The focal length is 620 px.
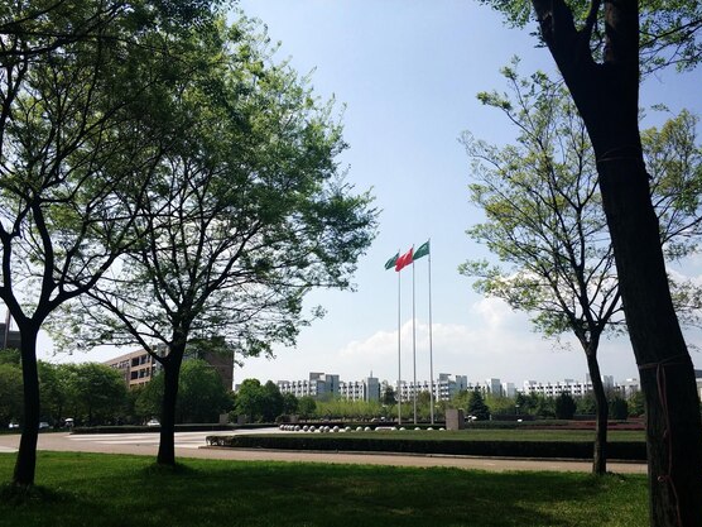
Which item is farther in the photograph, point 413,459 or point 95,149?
point 413,459

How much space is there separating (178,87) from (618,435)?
26066 mm

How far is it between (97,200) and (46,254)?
1.57 metres

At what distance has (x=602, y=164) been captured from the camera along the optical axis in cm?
501

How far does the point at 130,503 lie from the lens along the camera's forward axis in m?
11.3

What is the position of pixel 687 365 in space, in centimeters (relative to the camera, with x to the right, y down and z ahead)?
(248, 75, 451)

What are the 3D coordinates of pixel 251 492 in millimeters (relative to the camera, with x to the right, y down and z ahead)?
(-2043, 4716, 12838)

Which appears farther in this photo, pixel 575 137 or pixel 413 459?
pixel 413 459

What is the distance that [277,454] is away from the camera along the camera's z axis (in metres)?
26.9

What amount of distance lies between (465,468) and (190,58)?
13.6 metres

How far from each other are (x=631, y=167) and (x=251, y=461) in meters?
18.8

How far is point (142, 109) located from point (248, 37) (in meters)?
5.91

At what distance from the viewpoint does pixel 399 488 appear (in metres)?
13.2

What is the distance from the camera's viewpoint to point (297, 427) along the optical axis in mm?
53868

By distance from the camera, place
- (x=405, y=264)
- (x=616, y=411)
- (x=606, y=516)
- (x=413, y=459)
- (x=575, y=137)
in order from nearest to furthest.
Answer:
(x=606, y=516), (x=575, y=137), (x=413, y=459), (x=405, y=264), (x=616, y=411)

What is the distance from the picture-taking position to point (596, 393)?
14847 mm

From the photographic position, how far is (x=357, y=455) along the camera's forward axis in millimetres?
25359

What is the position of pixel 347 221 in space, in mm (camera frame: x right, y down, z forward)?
(-89, -1206, 17960)

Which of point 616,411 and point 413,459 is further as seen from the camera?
point 616,411

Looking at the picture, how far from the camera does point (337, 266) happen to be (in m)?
18.3

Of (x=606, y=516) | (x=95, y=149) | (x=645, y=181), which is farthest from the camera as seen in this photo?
(x=95, y=149)

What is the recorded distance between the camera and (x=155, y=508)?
35.5 ft

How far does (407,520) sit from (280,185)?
32.5 feet
